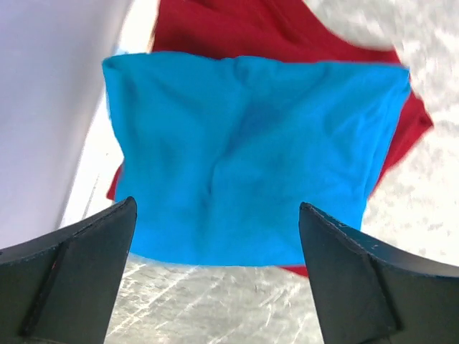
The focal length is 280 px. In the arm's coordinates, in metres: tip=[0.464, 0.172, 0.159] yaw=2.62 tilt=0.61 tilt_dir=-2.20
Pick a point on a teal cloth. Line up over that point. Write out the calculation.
Teal cloth: at (232, 141)
Where the gripper would land: (214, 163)
Offset right in the picture ≈ 0.015 m
Offset up in the picture ≈ 0.019 m
Picture right, in the arm's axes = (cos(yaw), sin(yaw)) = (cos(2.62), sin(2.62)) = (-0.867, 0.498)
Picture up, in the arm's axes = (-sin(yaw), cos(yaw)) = (-0.498, -0.867)
Move = offset right × picture right + offset up × picture up = 0.015 × (-0.867, 0.498) + 0.019 × (-0.498, -0.867) = (-0.022, -0.009) m
New position = tip + move = (0.464, 0.172) + (-0.022, -0.009) = (0.442, 0.163) m
Length of the move = √((-0.022)² + (-0.009)²) = 0.024 m
Lined up before moving (within 0.02 m)? 0.024 ≥ 0.02, so no
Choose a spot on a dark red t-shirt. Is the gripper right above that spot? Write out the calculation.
Dark red t-shirt: at (281, 30)
Where the gripper would land: (214, 163)
Offset right in the picture ≈ 0.059 m
Offset up in the picture ≈ 0.111 m
Picture right, in the arm's axes = (cos(yaw), sin(yaw)) = (cos(2.62), sin(2.62)) = (-0.867, 0.498)
Picture up, in the arm's axes = (-sin(yaw), cos(yaw)) = (-0.498, -0.867)
Move = offset right × picture right + offset up × picture up = 0.059 × (-0.867, 0.498) + 0.111 × (-0.498, -0.867) = (-0.106, -0.067) m
New position = tip + move = (0.464, 0.172) + (-0.106, -0.067) = (0.358, 0.105) m
Length of the move = √((-0.106)² + (-0.067)²) = 0.125 m
Lined up (within 0.02 m)? 0.125 ≥ 0.02, so no
